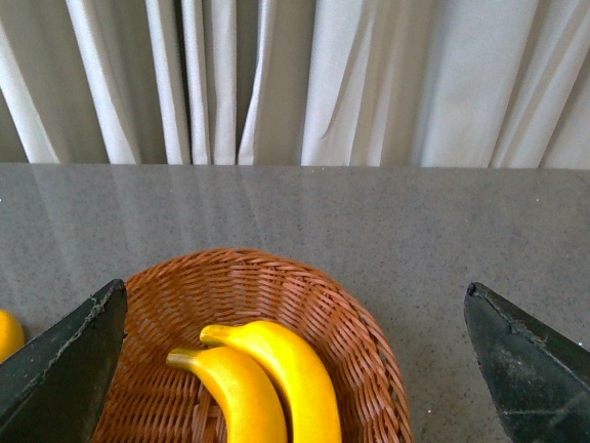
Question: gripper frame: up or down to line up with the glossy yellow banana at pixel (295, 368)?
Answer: down

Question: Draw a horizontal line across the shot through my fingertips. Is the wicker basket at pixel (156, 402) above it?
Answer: no

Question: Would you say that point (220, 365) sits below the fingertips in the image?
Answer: yes

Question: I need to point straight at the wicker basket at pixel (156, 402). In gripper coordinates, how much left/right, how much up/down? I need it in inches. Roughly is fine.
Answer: left 3, down 8

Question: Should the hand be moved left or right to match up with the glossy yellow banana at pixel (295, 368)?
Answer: right

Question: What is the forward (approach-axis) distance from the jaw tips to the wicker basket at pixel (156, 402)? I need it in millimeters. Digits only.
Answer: 112

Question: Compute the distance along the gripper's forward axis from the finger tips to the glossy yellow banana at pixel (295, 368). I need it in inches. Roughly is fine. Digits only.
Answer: 4

